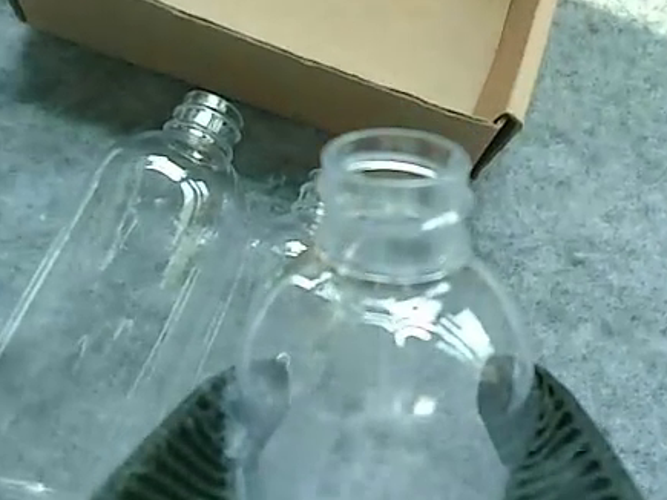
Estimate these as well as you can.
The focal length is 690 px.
A gripper closing on the bottle at pixel (91, 361) needs an opening of about 1.9 in.
At full length, the bottle at pixel (91, 361) measures close to 4.5 in.
